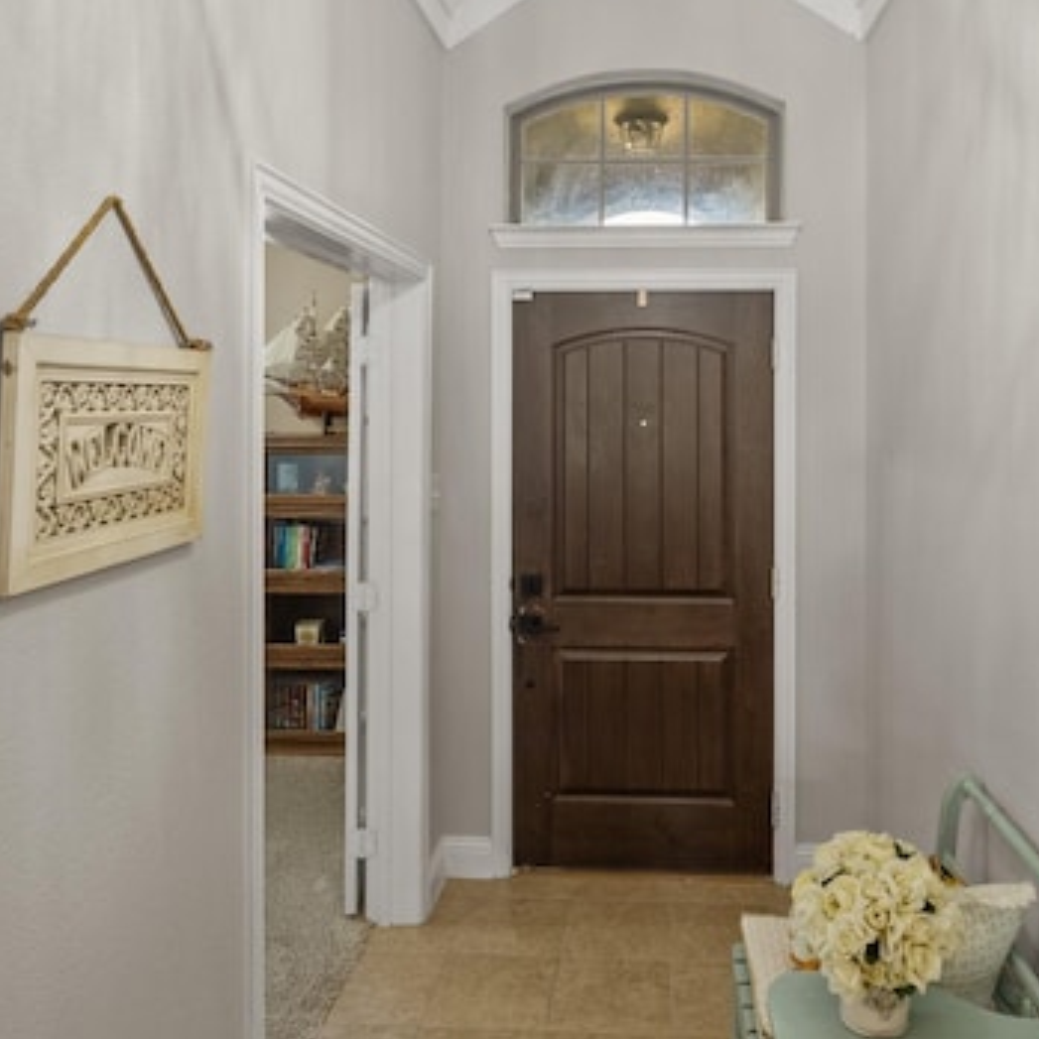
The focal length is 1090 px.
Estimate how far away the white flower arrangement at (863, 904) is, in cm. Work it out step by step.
Endpoints: (789, 913), (958, 913)
Actual span ≈ 25.4 cm
Apparent span = 958 − 789 = 169 px
Depth = focal length × actual span ÷ apparent span = 1090 × 25.4 ÷ 169 = 163.8 cm
